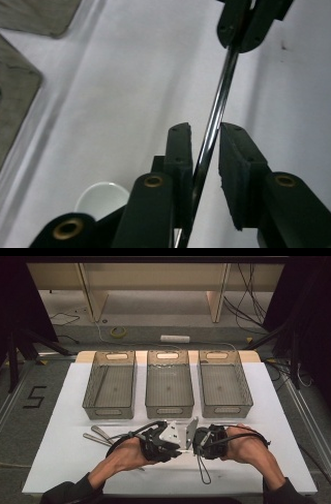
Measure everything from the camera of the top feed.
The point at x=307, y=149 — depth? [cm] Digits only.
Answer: 16.6
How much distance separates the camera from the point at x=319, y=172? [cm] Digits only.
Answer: 16.0
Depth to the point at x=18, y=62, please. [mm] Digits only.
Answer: 185
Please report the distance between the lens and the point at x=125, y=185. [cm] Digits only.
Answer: 17.4
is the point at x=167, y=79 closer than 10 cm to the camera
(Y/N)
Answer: N.
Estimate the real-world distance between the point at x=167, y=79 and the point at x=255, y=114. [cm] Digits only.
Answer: 7.6
